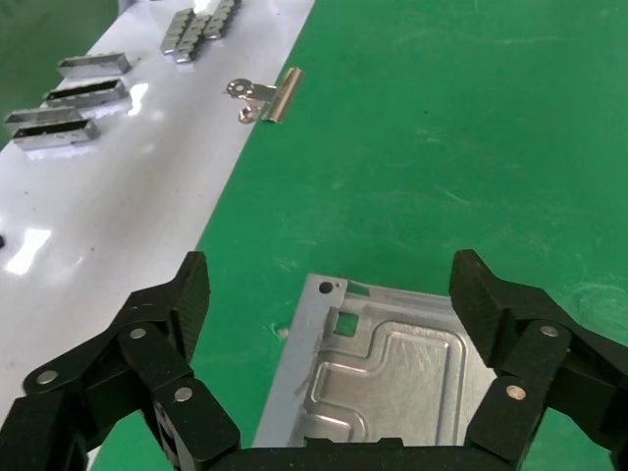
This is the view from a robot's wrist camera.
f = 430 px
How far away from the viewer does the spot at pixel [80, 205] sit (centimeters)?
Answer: 51.5 cm.
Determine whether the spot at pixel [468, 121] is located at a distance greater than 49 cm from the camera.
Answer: No.
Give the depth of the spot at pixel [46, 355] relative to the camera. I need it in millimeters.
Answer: 415 mm.
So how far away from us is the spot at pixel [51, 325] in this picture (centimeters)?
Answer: 43.3 cm.
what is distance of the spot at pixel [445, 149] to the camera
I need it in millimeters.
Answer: 315 mm.
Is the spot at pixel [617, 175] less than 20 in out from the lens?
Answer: Yes.
